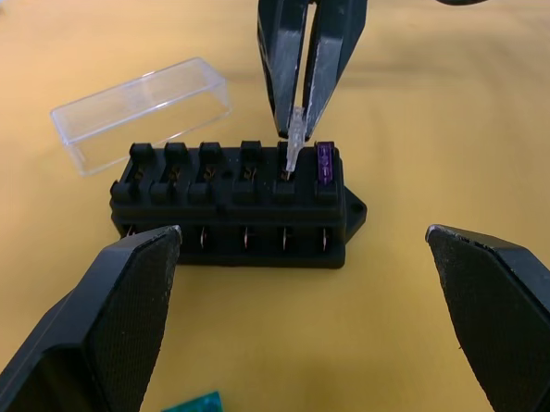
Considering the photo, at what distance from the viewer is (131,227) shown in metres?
0.153

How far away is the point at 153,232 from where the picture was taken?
0.094m

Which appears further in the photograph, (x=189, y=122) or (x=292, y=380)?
(x=189, y=122)

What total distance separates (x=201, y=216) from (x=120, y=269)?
0.250 ft

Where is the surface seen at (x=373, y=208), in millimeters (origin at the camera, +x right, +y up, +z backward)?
(47, -1, -174)

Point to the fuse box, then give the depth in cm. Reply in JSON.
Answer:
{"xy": [232, 204], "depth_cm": 14.2}

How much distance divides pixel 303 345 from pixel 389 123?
13.7cm

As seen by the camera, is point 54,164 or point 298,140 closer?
point 298,140

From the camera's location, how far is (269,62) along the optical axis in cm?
11.7

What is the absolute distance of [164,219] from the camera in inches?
5.82

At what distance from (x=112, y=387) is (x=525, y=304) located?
7.5cm

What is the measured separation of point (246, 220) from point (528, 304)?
0.319ft

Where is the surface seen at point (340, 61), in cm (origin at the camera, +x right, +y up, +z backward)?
(2.1, 4.7, -11.7)

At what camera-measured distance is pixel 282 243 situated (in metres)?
0.148

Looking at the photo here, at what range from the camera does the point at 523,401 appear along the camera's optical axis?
6.4cm

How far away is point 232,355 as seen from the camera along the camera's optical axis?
0.135 metres

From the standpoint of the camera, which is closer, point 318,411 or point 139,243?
point 139,243

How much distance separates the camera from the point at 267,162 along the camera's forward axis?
0.151m
